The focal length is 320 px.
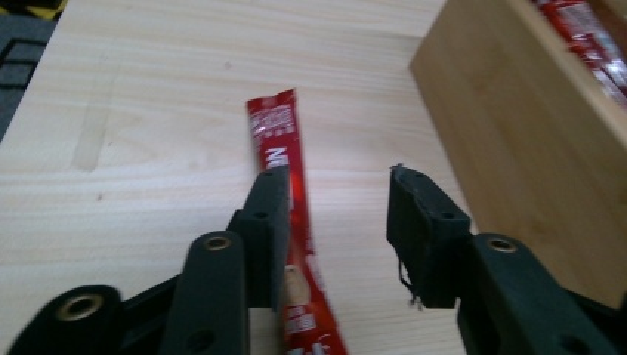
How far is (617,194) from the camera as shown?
10.6 centimetres

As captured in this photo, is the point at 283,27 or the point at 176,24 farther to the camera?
the point at 283,27

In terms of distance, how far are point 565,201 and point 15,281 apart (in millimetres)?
200

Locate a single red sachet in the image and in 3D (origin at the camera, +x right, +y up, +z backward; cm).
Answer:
(277,133), at (-1.8, 2.1, -15.5)

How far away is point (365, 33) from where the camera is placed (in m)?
0.24

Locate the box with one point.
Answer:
[519,124]

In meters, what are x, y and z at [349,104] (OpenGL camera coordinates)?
(0.022, 0.044, -0.194)

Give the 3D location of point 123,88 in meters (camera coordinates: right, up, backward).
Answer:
(-0.096, 0.045, -0.161)

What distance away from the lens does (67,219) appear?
0.400 feet

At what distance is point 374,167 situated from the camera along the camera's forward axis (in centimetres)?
17.1

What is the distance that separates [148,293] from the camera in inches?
2.54

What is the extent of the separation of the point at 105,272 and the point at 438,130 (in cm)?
18.3

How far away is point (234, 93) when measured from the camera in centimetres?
17.6

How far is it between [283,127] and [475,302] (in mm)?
113

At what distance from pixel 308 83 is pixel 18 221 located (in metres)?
0.15

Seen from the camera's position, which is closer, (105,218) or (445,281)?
(445,281)

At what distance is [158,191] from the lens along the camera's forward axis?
0.447 feet

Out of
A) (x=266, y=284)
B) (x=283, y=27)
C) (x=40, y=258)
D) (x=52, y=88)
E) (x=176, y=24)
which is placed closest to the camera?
(x=266, y=284)

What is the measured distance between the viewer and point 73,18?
0.586 feet
